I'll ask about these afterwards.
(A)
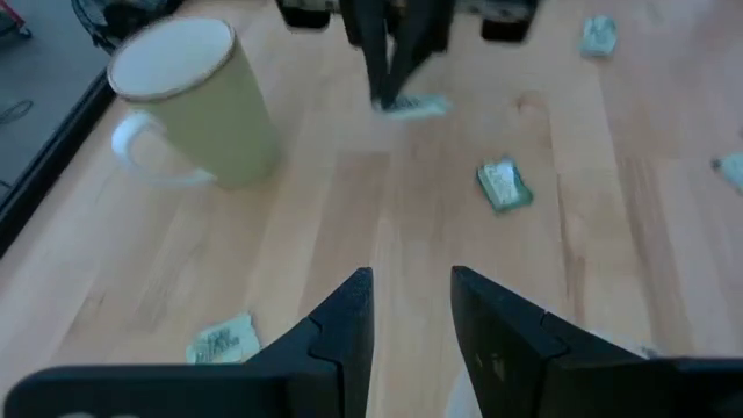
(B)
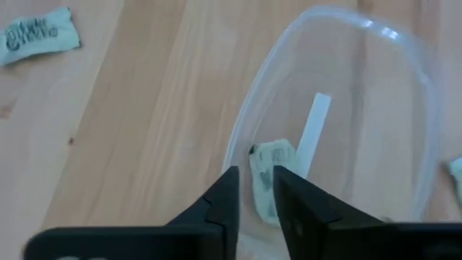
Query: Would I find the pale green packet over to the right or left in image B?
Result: left
